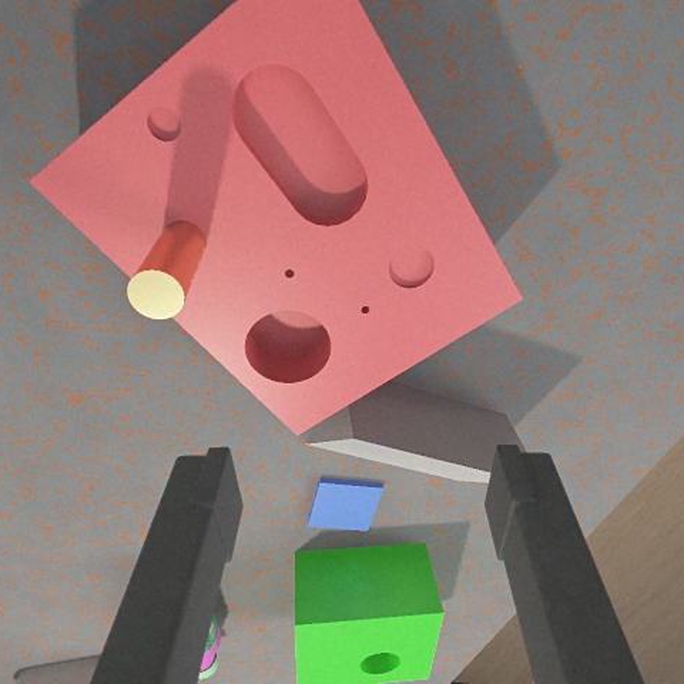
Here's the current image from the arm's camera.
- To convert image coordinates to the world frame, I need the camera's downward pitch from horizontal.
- 58°.
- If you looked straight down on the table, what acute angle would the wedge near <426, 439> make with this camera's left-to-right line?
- 22°.
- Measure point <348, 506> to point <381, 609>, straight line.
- 4 inches.
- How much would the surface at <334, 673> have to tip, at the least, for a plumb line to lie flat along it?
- 90°.
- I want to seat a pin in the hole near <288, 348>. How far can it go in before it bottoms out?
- 1 inch.
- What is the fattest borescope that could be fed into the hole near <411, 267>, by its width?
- 1 inch.
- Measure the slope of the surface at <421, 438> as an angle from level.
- 90°.
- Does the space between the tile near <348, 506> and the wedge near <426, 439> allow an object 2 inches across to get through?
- No.
